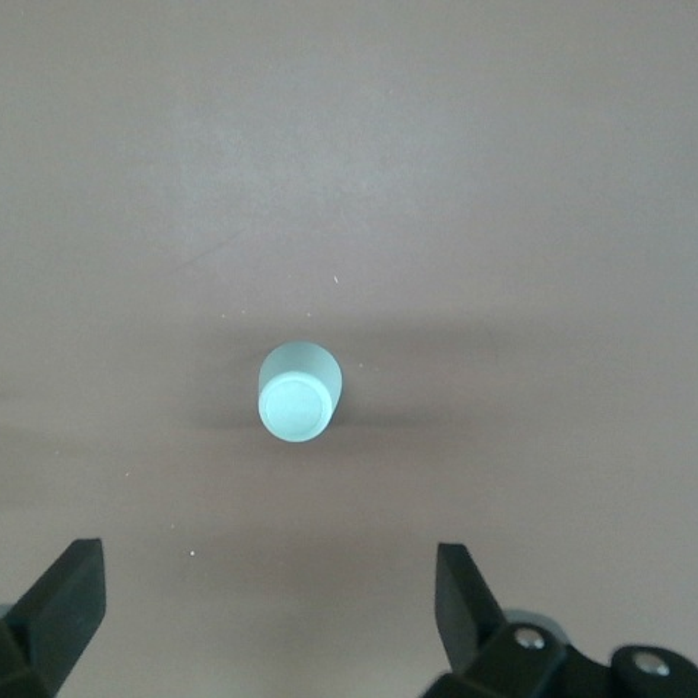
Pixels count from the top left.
(1) how far the light blue cup seen at (301, 377) from gripper fingers
Solution: 10.5 inches
